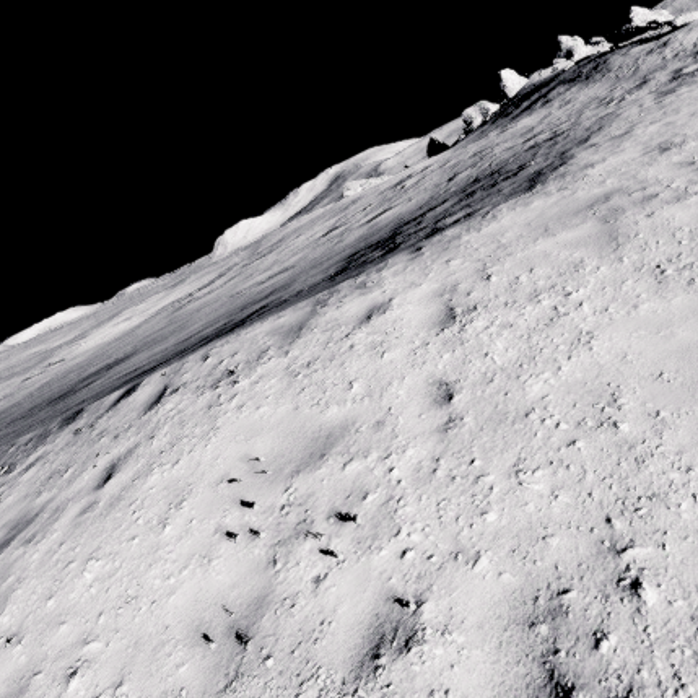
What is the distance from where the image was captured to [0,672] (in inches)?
176

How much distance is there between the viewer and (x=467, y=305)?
20.9ft

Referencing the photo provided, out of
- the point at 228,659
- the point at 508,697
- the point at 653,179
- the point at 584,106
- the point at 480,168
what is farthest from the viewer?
the point at 584,106

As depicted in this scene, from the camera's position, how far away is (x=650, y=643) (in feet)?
9.53

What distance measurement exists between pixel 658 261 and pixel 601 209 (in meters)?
2.09

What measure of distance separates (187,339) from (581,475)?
1017 centimetres

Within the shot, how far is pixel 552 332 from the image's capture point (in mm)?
5428

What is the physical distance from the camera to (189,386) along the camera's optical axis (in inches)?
282

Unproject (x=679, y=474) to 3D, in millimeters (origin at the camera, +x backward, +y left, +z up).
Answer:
(-3615, -2162, -814)

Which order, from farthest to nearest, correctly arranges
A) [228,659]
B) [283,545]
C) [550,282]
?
1. [550,282]
2. [283,545]
3. [228,659]

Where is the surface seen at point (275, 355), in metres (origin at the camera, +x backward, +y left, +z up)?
(-7.01, 1.01, -0.08)

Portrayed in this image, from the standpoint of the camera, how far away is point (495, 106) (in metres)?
54.2

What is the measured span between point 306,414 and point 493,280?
9.53 feet

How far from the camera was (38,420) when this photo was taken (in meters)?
10.7

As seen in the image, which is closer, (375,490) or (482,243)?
(375,490)

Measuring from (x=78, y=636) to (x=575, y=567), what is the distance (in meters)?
3.96

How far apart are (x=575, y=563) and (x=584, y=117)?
18.4 metres

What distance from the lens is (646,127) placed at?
1124 centimetres

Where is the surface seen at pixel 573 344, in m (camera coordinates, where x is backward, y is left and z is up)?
(-5.14, -2.14, 0.06)

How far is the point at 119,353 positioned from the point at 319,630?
14.7 meters

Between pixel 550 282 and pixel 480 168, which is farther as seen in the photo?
pixel 480 168

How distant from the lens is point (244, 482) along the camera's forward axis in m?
5.22

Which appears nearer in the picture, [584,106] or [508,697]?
[508,697]
